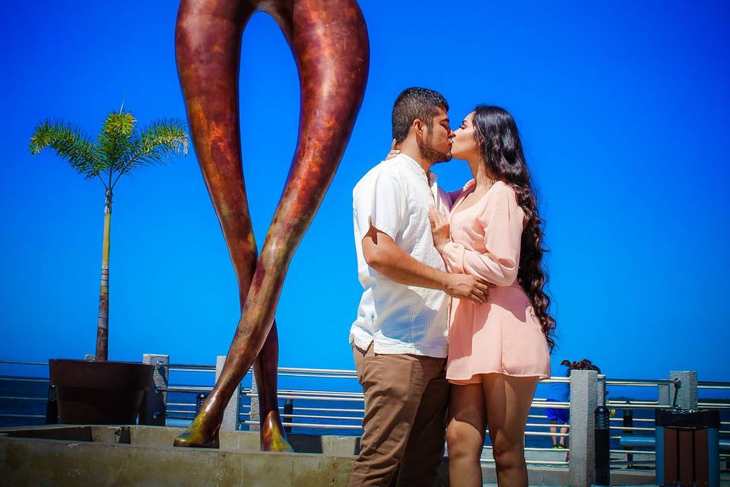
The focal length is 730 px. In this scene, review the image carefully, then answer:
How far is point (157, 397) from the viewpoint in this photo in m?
7.41

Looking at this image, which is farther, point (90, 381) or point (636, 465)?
point (636, 465)

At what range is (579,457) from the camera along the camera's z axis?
7.05 meters

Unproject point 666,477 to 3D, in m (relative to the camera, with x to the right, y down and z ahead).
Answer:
(2.46, 1.91, 5.92)

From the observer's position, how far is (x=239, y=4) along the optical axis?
3.35 m

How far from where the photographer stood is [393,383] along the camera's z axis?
2.46 m

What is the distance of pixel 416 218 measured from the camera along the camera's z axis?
268 cm

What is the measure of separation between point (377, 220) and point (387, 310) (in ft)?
1.05

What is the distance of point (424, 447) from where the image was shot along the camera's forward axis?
2707 millimetres

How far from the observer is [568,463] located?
7.14m

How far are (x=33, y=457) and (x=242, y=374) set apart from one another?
2.79 ft

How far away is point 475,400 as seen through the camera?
2.55m

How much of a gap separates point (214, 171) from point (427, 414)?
56.7 inches

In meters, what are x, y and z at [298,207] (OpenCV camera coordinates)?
(-0.29, -0.16, 3.17)

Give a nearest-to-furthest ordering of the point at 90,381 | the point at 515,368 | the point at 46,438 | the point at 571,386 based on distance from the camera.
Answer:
the point at 515,368 < the point at 46,438 < the point at 90,381 < the point at 571,386

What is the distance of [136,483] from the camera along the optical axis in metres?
2.62

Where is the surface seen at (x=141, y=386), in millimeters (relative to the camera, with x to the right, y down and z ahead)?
(-1412, 902, 4590)

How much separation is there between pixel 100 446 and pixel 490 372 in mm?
1449

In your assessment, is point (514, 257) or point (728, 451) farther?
point (728, 451)

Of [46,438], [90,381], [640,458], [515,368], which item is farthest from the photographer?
[640,458]

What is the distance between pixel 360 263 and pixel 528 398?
0.77m

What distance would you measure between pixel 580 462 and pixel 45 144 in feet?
33.0

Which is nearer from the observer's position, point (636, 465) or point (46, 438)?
point (46, 438)
